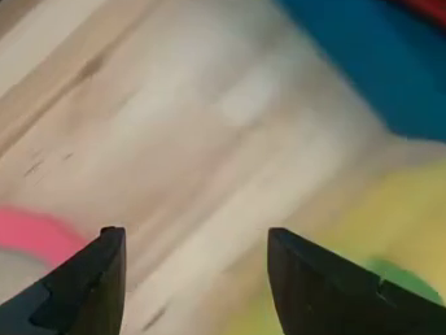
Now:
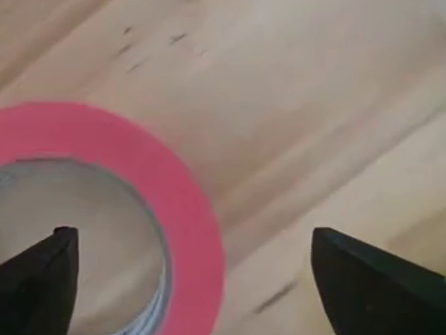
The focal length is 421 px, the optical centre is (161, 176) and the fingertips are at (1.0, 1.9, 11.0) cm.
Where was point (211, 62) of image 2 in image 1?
[91, 169]
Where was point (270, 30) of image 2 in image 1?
[126, 145]
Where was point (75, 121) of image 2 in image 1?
[3, 223]
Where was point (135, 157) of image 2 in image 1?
[44, 241]
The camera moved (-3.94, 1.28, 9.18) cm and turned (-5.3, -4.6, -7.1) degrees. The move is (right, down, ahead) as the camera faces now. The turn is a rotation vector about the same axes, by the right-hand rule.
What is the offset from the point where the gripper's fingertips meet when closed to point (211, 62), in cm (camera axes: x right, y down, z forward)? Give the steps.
Same point in image 1: (91, 169)
Lens distortion: small
With the camera's turn undone = (91, 169) rotated by (5.3, 4.6, 7.1) degrees = (129, 124)
Shift in x = 129 - 211 = -82 px
Pixels from centre = 129 - 161 = -32 px
Depth = (focal length × move right - pixels from centre × move ahead) / shift = (421 × (-3.94) - (-32) × 9.18) / (-82) = (-1658.74 - (-293.76)) / (-82) = -1364.98 / (-82) = 16.6 cm
Right of the camera = (x - centre x) × depth / focal length = (211 - 161) × 16.6 / 421 = 2.0 cm
Down from the camera = (y - centre y) × depth / focal length = (62 - 176) × 16.6 / 421 = -4.5 cm
From the fingertips = (right, down, depth) - fingertips = (2.0, -4.5, 16.6) - (1.0, 1.9, 11.0) = (1.0, -6.4, 5.6) cm
Would closing now pinch that exact spot? no
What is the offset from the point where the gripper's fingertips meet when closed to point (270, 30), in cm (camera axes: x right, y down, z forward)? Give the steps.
Same point in image 1: (126, 145)
Lens distortion: small
With the camera's turn undone = (126, 145) rotated by (5.3, 4.6, 7.1) degrees = (166, 104)
Shift in x = 166 - 270 = -104 px
Pixels from centre = 166 - 161 = 5 px
Depth = (focal length × move right - pixels from centre × move ahead) / shift = (421 × (-3.94) - 5 × 9.18) / (-104) = (-1658.74 - 45.9) / (-104) = -1704.64 / (-104) = 16.4 cm
Right of the camera = (x - centre x) × depth / focal length = (270 - 161) × 16.4 / 421 = 4.2 cm
Down from the camera = (y - centre y) × depth / focal length = (30 - 176) × 16.4 / 421 = -5.7 cm
From the fingertips = (right, down, depth) - fingertips = (4.2, -5.7, 16.4) - (1.0, 1.9, 11.0) = (3.2, -7.6, 5.4) cm
Would closing now pinch that exact spot? no
